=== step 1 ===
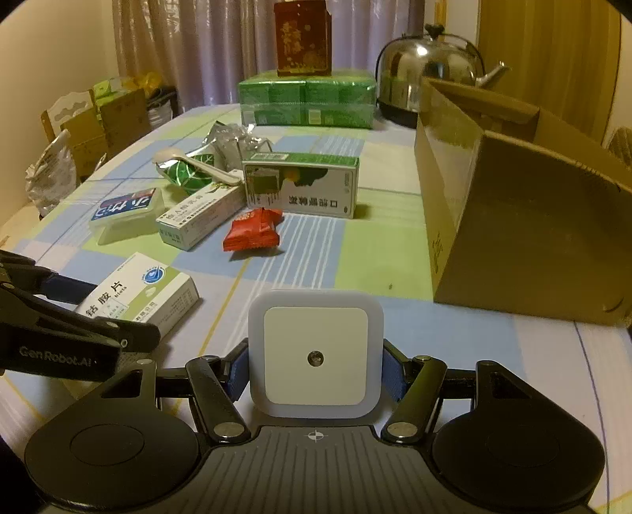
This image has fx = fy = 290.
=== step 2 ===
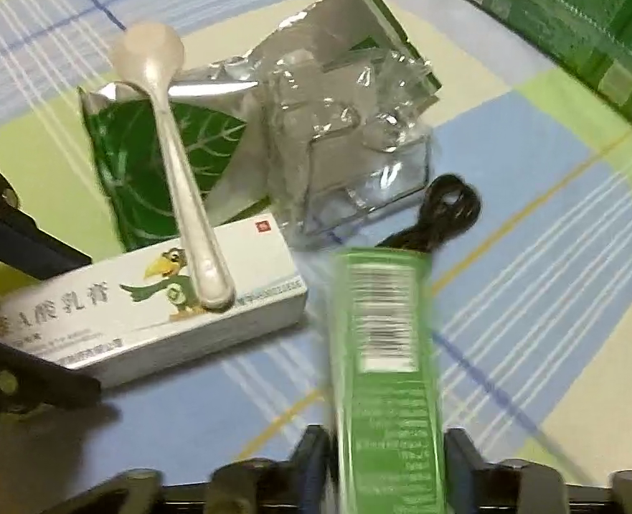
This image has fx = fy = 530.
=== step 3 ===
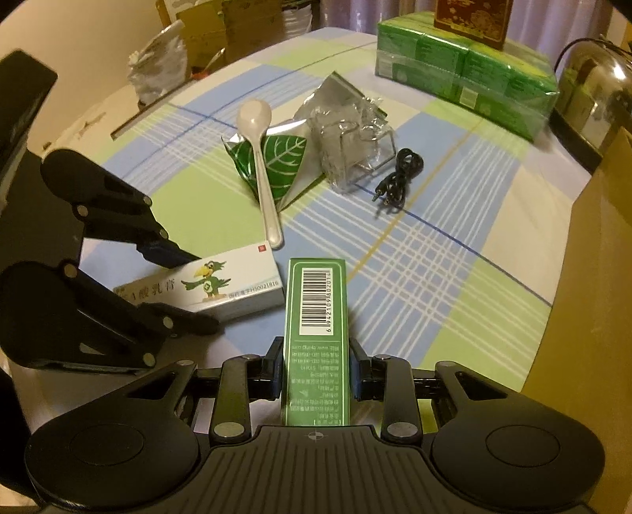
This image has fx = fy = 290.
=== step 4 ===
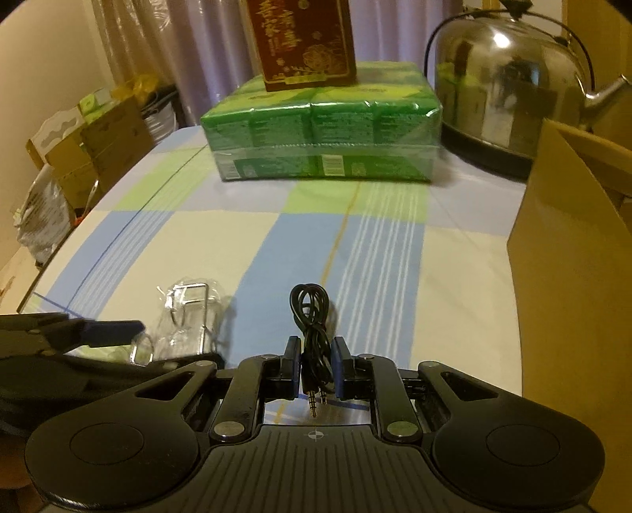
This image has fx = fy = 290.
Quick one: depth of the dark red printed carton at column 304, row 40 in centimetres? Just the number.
24.3
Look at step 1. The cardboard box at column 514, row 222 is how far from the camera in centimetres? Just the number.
15.1
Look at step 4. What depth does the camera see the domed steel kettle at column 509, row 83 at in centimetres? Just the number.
22.9
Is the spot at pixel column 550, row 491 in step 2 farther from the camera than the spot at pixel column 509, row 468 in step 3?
Yes
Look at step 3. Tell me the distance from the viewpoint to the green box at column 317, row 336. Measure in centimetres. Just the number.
12.2
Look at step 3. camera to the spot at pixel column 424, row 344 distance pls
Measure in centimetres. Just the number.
18.5
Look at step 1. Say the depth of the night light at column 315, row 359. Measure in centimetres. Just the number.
11.1
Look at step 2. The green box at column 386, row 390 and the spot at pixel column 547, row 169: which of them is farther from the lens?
spot at pixel column 547, row 169
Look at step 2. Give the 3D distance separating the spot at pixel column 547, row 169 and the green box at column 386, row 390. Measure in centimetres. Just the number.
20.5
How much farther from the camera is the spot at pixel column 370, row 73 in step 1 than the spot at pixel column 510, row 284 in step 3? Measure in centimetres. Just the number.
34.5
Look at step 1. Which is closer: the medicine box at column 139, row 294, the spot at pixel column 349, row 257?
medicine box at column 139, row 294
